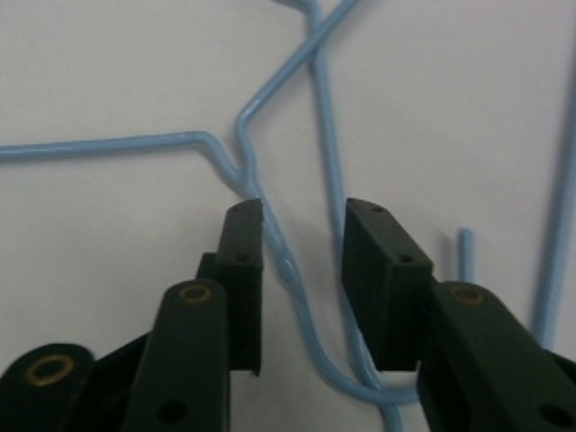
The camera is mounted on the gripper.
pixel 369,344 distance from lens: 3.2 inches
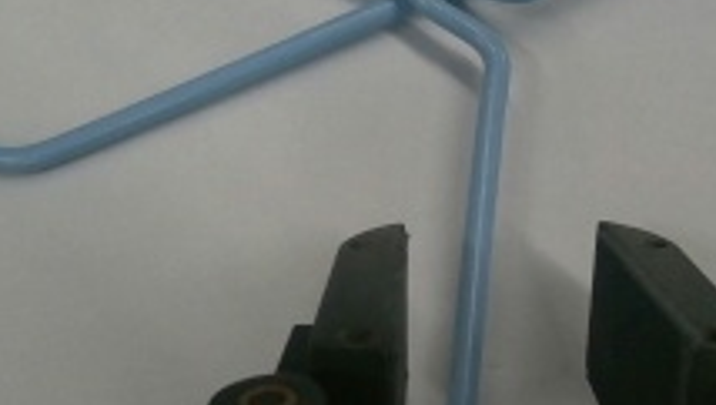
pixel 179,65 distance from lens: 5.4 inches
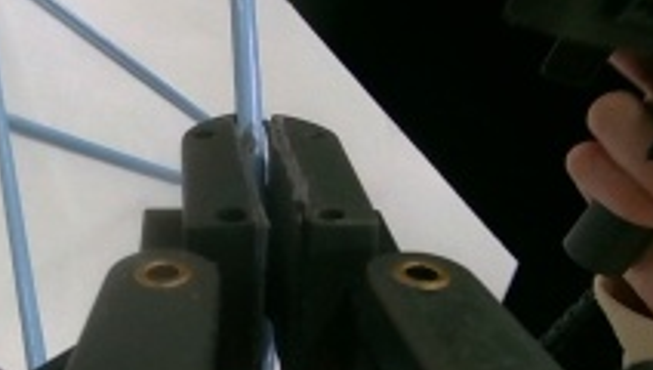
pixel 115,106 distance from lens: 11.9 inches
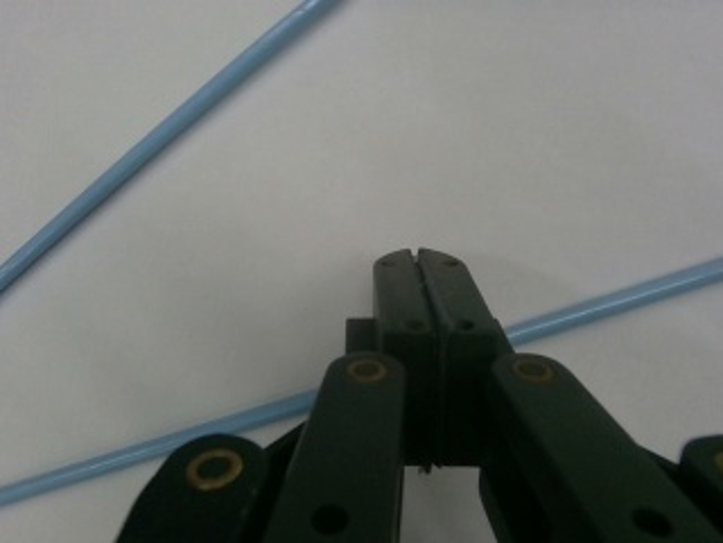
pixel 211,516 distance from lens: 1.9 inches
